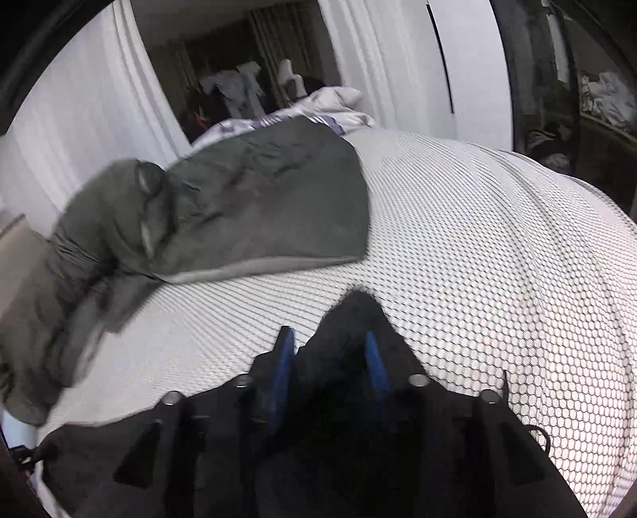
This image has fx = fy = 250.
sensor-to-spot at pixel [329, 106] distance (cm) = 93
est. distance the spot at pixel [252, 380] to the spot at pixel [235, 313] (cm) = 28
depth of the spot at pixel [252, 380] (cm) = 8
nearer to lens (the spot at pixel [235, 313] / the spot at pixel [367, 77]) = spot at pixel [235, 313]
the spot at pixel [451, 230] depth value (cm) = 31
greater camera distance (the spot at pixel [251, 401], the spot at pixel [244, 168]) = spot at pixel [244, 168]
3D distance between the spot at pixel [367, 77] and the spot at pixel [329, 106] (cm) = 60
